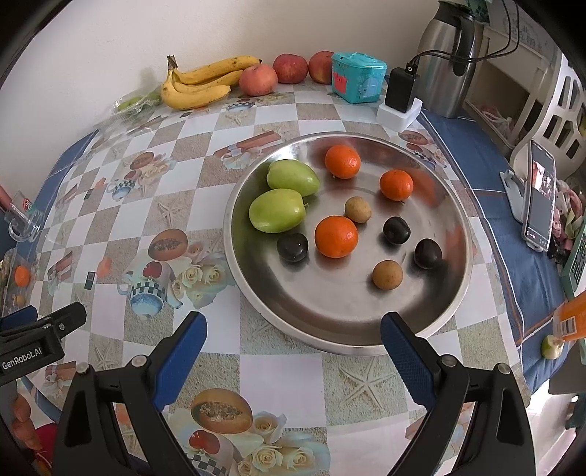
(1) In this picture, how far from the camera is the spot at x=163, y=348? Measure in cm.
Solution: It's 7.4 centimeters away.
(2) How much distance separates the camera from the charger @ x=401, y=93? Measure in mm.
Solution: 237 millimeters from the camera.
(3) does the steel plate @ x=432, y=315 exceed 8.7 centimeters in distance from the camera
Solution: Yep.
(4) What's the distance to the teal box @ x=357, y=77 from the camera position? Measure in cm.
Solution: That's 27.2 centimeters.
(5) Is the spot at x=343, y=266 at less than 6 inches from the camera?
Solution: Nope.
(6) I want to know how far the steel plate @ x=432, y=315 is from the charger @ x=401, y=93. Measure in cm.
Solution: The distance is about 29.7 centimeters.
